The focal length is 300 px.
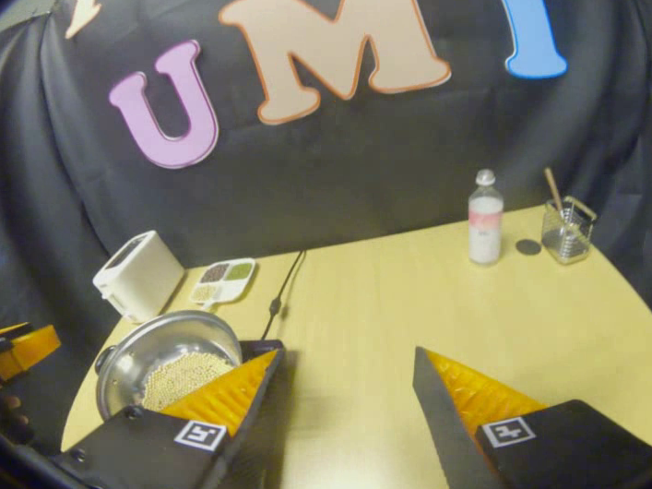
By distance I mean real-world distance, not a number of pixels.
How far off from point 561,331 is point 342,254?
1.560 ft

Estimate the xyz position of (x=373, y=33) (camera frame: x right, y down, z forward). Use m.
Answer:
(0.071, -0.398, 0.371)

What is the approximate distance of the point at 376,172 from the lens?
0.560m

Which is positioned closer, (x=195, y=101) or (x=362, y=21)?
(x=362, y=21)

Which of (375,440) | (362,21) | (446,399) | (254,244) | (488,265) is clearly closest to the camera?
(446,399)

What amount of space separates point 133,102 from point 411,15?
22.61 inches

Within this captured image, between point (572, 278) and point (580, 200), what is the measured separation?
1.111 ft

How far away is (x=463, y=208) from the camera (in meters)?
0.599

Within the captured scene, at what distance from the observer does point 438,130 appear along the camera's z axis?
0.486 metres

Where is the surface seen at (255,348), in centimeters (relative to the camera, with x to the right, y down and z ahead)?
(-10.4, 17.1, 39.9)

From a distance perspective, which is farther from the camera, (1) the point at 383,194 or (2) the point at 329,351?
(1) the point at 383,194

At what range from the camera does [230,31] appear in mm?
375

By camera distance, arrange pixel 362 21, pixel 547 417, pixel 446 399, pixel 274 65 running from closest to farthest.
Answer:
pixel 547 417
pixel 446 399
pixel 362 21
pixel 274 65

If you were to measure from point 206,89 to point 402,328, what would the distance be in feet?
1.943

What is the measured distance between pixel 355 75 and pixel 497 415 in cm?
52.9

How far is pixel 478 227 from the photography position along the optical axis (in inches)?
17.82

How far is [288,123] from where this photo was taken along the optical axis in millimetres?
496

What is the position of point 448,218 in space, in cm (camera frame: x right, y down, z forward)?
(27.5, -6.6, 62.0)

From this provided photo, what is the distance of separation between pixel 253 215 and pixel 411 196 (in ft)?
1.141

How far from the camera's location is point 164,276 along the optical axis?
2.056ft

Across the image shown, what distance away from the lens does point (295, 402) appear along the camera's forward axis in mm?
367

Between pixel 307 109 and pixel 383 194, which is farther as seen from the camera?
pixel 383 194

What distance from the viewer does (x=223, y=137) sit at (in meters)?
0.521
